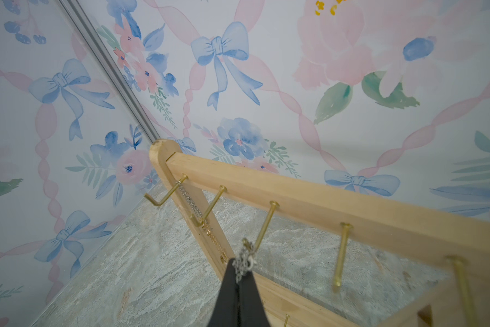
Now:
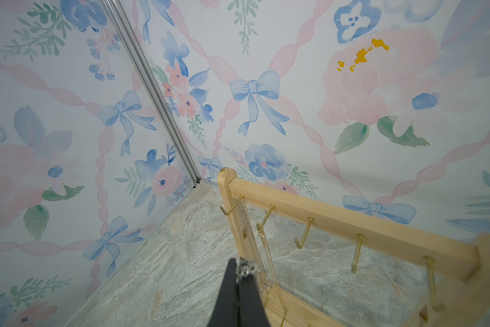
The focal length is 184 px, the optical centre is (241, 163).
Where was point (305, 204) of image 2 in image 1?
[266, 183]
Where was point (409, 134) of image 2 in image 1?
[398, 93]
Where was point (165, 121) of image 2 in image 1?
[124, 98]
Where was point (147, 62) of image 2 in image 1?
[90, 22]
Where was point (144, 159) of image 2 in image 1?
[102, 143]
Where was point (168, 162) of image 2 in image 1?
[134, 146]
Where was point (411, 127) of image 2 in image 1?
[400, 84]
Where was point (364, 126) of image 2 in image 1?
[347, 87]
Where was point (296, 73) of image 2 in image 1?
[267, 22]
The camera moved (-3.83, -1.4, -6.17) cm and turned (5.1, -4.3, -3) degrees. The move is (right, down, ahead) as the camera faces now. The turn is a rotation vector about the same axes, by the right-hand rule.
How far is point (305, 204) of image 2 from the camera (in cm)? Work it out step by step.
Same point in image 1: (266, 183)
Lens distortion: small
With the camera's turn undone = (266, 183) rotated by (-5.1, 4.3, 3) degrees = (279, 202)
Shift in x = 279 - 305 = -26 px
Pixels from centre = 279 - 241 = 38 px
Depth = (focal length * move right - pixels from centre * move ahead) / shift = (184 * (-3.83) - 38 * (-6.17)) / (-26) = (-704.72 - (-234.46)) / (-26) = -470.26 / (-26) = 18.1 cm
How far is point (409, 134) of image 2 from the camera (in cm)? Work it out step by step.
Same point in image 1: (398, 93)
Lens distortion: small, but non-square pixels can throw off triangulation
Depth ≈ 33.8 cm
